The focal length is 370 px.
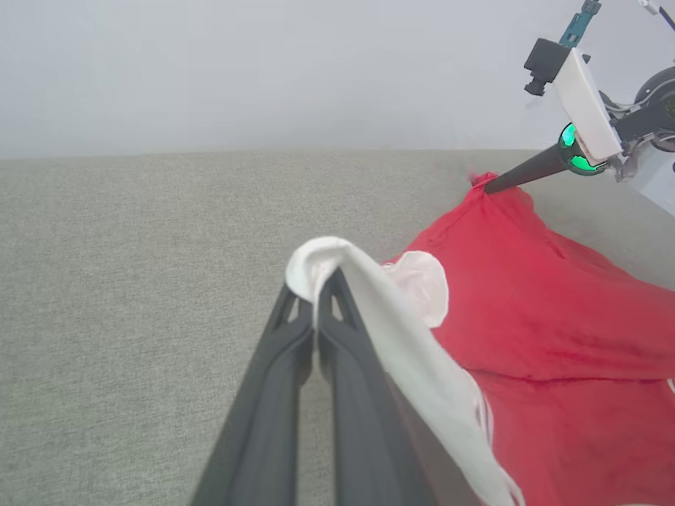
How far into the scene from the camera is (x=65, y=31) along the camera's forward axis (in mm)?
455

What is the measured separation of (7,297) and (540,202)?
55.5 cm

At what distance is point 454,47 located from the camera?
2.147 feet

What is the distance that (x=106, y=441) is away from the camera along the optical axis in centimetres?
19.5

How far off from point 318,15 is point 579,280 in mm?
508

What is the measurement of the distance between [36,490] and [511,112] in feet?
3.08

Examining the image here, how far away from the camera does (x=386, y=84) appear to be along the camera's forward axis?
66.0 centimetres

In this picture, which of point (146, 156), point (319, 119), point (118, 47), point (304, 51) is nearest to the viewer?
point (146, 156)

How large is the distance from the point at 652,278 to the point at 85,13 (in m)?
0.76

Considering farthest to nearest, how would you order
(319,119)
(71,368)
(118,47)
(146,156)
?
1. (319,119)
2. (118,47)
3. (146,156)
4. (71,368)

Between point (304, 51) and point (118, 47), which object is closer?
point (118, 47)

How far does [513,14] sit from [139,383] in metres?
0.80

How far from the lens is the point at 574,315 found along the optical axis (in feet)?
1.02

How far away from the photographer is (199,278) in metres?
0.28

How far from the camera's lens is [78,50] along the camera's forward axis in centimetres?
47.4

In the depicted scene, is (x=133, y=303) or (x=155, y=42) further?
(x=155, y=42)

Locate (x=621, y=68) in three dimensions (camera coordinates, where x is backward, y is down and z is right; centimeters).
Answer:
(-82.7, -43.2, 66.3)

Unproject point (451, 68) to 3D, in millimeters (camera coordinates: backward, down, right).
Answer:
(-683, -349, 216)

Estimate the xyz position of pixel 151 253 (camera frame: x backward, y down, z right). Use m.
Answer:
(-0.294, 0.000, -0.152)

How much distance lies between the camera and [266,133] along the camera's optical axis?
2.129 feet

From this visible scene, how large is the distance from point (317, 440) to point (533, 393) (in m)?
0.16

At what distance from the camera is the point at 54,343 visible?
225 millimetres

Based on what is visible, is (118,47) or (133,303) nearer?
(133,303)
